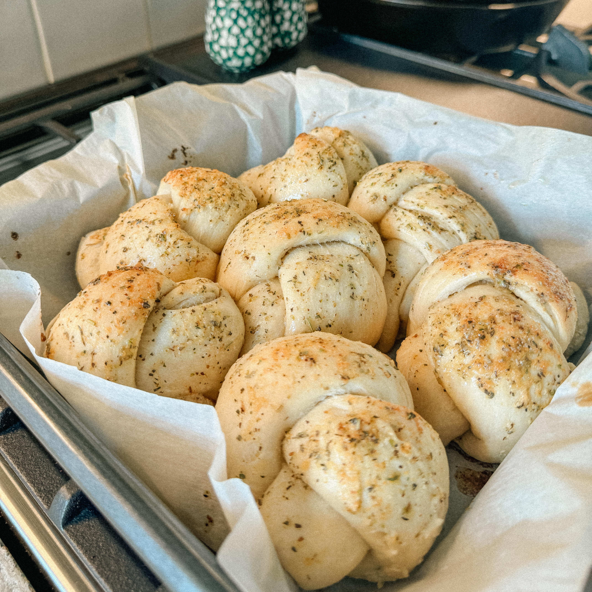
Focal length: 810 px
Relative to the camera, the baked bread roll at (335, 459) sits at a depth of 27.0 cm.
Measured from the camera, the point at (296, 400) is 28.6 cm away.
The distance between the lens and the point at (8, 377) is 29.0 cm.
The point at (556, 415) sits 29.0 cm from the camera.
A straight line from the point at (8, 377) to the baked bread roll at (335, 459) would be 12.0 cm long.
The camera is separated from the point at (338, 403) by 28.3 cm.
